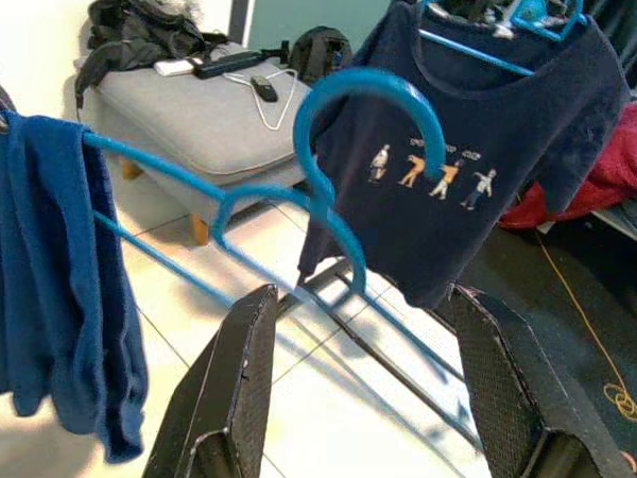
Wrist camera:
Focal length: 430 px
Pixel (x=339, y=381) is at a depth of 0.973 m.
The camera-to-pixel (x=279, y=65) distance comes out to 1.369 m.
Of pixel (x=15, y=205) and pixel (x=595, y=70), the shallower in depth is pixel (x=15, y=205).
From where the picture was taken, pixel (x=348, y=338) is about 1.069 m away.
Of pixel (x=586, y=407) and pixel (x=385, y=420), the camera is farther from pixel (x=385, y=420).
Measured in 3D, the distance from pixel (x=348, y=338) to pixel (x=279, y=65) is 0.877 m.
